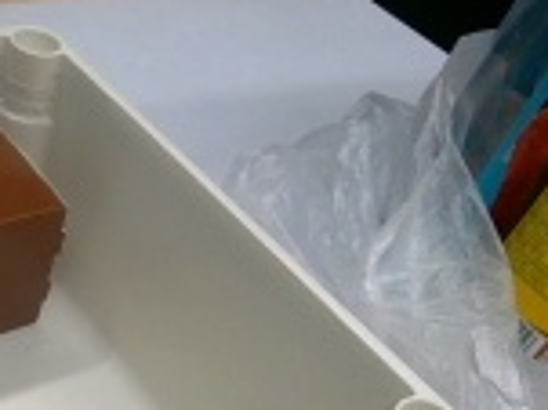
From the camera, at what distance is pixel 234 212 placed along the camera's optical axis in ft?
0.717

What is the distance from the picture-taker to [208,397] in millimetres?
234

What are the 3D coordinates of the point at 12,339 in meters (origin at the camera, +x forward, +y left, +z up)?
(0.255, 0.089, -0.045)

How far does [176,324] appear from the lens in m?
0.239

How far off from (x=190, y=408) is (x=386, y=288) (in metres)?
0.076

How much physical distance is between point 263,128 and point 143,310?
0.204 metres

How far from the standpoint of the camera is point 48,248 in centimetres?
24.1

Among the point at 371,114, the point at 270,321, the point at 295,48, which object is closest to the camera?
the point at 270,321

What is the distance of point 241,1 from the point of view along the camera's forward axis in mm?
569

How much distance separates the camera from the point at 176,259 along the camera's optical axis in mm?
236

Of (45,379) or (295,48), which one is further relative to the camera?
(295,48)

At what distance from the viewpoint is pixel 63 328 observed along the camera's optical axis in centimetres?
26.7

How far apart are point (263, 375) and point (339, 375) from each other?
0.087 feet

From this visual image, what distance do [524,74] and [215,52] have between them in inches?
8.65

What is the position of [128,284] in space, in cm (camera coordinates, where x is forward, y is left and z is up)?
(25.2, 4.8, -2.6)

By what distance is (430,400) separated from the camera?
0.187 meters

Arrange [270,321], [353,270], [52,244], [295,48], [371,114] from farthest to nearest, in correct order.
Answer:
[295,48], [371,114], [353,270], [52,244], [270,321]

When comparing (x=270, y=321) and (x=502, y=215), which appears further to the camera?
(x=502, y=215)

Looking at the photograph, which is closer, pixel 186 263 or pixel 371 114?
pixel 186 263

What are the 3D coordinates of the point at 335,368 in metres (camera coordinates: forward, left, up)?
(0.202, -0.015, -0.042)

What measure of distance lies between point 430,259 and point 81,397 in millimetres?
127

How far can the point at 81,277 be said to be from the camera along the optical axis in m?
0.268

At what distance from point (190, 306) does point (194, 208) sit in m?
0.030
